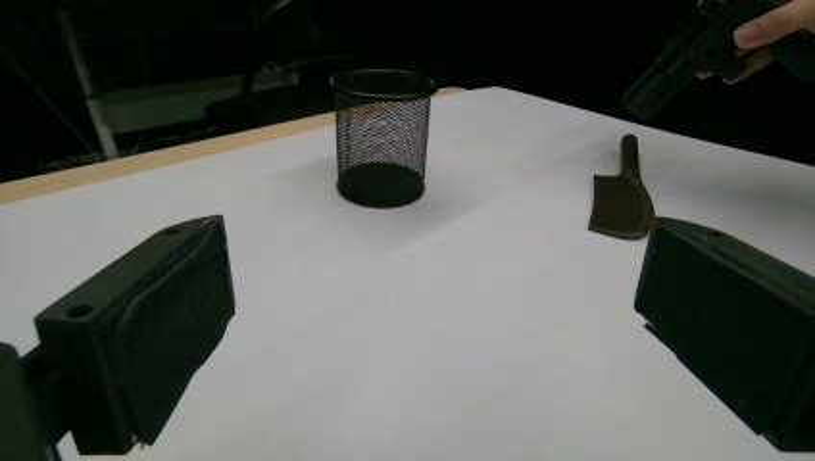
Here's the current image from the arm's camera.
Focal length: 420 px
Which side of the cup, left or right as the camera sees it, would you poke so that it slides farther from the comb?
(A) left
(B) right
B
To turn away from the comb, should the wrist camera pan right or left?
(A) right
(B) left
B
